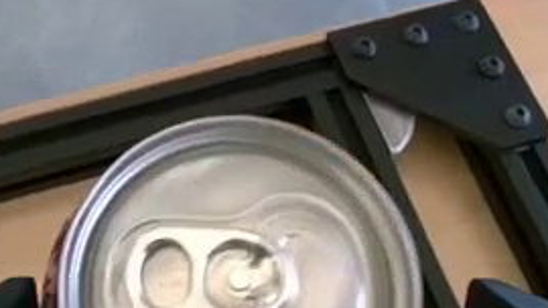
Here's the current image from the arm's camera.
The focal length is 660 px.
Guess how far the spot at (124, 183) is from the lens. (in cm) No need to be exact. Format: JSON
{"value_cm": 10}
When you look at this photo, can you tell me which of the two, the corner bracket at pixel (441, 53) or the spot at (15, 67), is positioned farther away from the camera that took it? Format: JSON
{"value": "spot at (15, 67)"}
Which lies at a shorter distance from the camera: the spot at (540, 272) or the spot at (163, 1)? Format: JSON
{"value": "spot at (540, 272)"}
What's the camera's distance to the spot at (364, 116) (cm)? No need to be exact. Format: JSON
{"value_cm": 23}
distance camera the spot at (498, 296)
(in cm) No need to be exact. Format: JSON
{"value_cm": 10}
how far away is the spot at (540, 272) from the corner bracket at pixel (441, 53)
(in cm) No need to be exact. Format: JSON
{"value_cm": 8}
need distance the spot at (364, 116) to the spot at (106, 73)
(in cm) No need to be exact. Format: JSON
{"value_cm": 106}
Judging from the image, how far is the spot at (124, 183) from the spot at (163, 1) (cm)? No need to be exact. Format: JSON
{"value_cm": 126}
